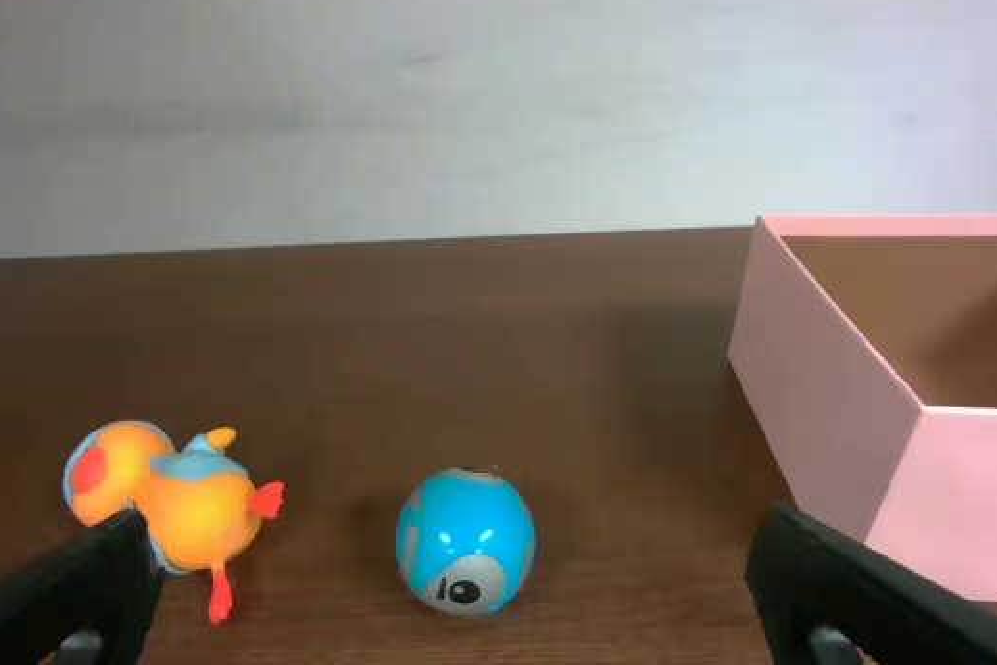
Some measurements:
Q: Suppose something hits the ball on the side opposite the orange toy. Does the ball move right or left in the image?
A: left
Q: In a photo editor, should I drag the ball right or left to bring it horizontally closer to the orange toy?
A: left
